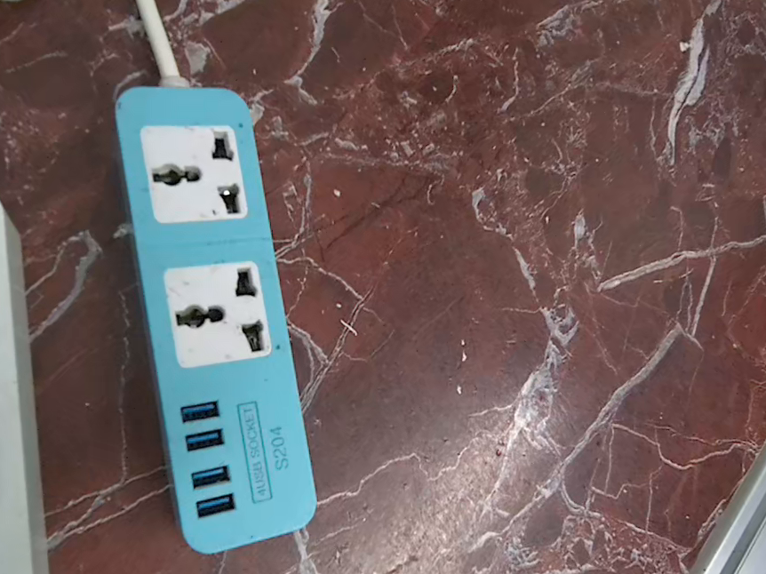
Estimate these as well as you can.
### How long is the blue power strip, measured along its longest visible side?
16 centimeters

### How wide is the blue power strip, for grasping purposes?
5 centimeters

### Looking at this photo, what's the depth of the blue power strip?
22 centimeters

